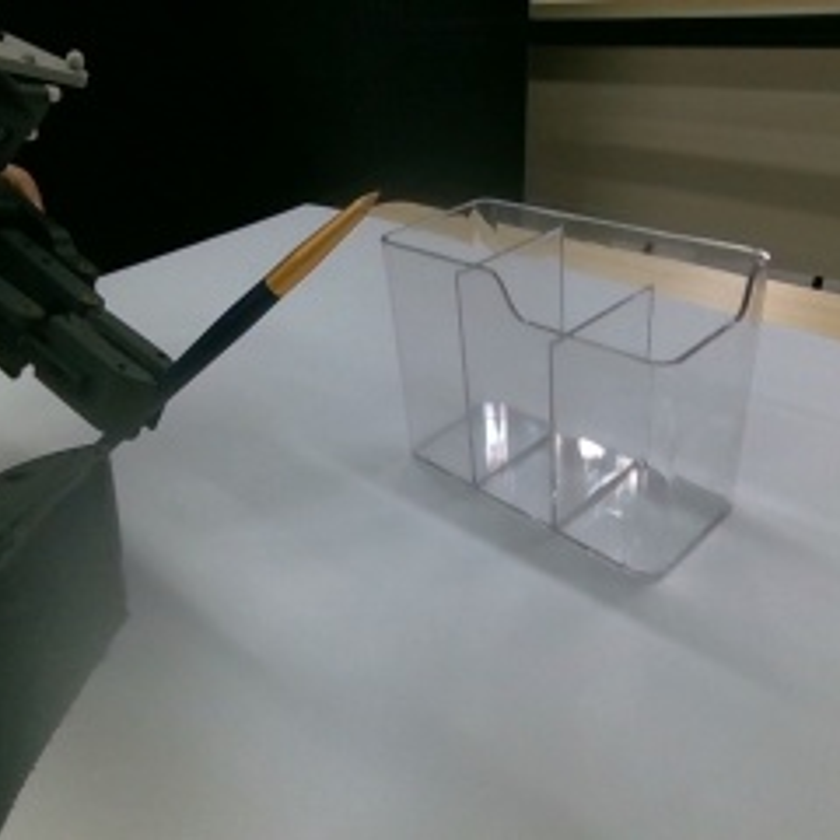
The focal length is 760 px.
20 cm of clearance, enough for the organizer?
Yes

Can you tell how far the organizer is from the camera? Report lengths in centimetres.
About 24.1 cm

